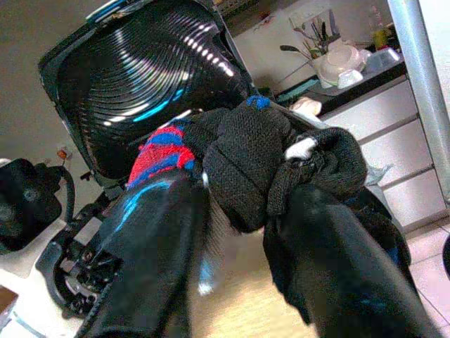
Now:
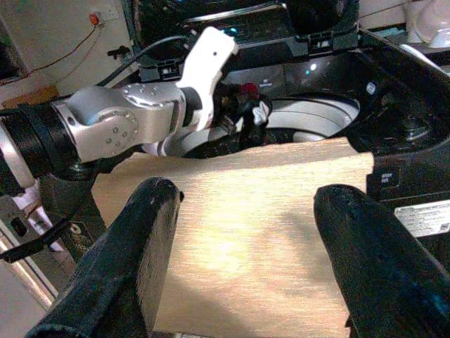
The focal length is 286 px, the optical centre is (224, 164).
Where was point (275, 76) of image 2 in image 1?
hidden
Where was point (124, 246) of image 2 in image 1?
on the gripper
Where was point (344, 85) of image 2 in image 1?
hidden
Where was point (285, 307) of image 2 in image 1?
out of view
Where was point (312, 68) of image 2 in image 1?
hidden
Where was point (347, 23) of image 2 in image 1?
hidden
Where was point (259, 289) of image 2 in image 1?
out of view
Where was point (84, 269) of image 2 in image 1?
on the gripper
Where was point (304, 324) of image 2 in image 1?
out of view
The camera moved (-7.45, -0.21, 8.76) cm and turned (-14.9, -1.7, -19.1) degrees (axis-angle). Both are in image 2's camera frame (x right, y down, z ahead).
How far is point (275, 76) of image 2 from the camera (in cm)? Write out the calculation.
Match in image 1: hidden, so can't triangulate
Estimated depth ~ 62.5 cm
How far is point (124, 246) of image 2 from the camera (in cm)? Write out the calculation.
Match in image 1: it moves with the camera, so can't triangulate
Estimated depth ~ 6.5 cm
